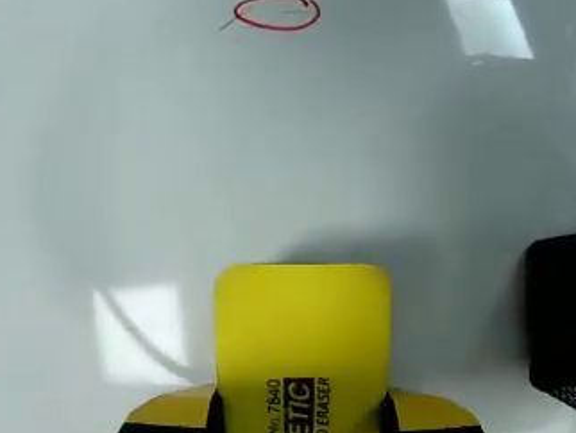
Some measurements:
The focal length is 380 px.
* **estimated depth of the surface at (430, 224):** 15.0 cm.
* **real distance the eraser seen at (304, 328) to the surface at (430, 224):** 8.1 cm.
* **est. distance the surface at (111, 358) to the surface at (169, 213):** 7.2 cm.
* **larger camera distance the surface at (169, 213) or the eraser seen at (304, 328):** The surface at (169, 213).
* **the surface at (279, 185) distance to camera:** 15.5 cm.
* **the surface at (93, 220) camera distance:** 15.7 cm.
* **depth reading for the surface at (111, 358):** 14.9 cm.
